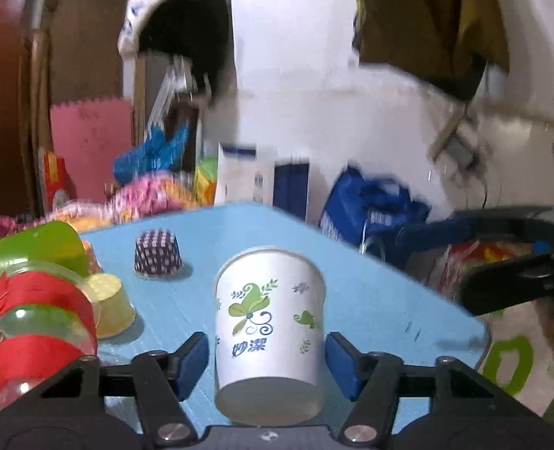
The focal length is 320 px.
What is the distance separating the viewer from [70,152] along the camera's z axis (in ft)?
6.895

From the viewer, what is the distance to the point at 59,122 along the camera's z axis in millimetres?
1980

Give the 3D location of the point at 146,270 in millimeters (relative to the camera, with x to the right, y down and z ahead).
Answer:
(-116, 39, 260)

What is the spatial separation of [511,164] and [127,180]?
1.466 meters

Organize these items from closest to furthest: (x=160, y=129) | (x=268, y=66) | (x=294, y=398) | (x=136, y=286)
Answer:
(x=294, y=398)
(x=136, y=286)
(x=268, y=66)
(x=160, y=129)

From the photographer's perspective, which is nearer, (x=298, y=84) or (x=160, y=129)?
(x=298, y=84)

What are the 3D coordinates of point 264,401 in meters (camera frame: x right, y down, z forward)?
(-0.005, 0.073, 0.115)

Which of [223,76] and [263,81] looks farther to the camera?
[223,76]

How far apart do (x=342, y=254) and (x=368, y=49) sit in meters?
0.370

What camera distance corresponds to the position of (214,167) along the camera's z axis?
1.195 meters

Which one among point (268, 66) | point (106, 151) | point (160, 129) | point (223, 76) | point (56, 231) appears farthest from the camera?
point (106, 151)

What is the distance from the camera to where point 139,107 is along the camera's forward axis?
238.3 centimetres

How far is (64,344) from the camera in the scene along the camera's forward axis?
107mm

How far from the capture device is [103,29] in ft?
6.576

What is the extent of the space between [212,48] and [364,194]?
93.8 cm

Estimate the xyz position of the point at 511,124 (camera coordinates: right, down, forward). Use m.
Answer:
(0.458, -0.217, 0.471)

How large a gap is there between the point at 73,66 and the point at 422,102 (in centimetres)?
262.3

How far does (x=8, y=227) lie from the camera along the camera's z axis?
2.836 feet

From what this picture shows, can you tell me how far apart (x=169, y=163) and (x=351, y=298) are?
1.308m

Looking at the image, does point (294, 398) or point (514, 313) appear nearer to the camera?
point (294, 398)

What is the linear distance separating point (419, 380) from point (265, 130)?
1098mm

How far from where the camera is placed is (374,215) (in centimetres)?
68.7

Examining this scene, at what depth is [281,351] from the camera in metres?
0.123
